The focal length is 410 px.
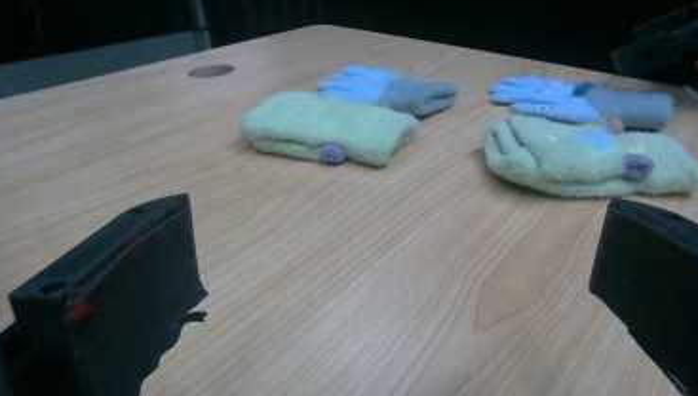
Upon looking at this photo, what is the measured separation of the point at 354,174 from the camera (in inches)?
10.27

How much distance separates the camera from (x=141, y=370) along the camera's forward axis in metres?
0.073

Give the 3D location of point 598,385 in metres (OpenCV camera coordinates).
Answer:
(0.085, 0.064, 0.139)

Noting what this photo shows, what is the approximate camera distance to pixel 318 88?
38.6cm

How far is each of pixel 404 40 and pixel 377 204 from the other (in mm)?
384

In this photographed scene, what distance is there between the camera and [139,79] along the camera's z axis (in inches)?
17.47

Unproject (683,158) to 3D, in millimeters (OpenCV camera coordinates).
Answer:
(195, -23, 236)

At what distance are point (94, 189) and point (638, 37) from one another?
48.3 centimetres

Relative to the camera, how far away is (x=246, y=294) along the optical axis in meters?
0.178

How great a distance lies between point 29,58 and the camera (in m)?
1.408

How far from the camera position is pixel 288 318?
16.6 centimetres

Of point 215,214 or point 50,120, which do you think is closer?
point 215,214

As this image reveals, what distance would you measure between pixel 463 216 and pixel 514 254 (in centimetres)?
3.6

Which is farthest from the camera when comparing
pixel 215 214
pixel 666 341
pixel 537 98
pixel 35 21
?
pixel 35 21

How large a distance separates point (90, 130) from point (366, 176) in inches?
9.15

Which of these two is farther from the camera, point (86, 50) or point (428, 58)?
point (86, 50)

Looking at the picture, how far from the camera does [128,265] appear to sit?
70 mm

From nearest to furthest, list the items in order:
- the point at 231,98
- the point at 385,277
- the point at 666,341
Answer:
the point at 666,341
the point at 385,277
the point at 231,98

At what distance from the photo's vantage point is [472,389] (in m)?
0.139

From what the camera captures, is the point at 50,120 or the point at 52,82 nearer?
the point at 50,120

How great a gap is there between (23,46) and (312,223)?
1.660 meters

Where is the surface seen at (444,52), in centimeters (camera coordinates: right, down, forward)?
(11.5, -17.5, 49.6)
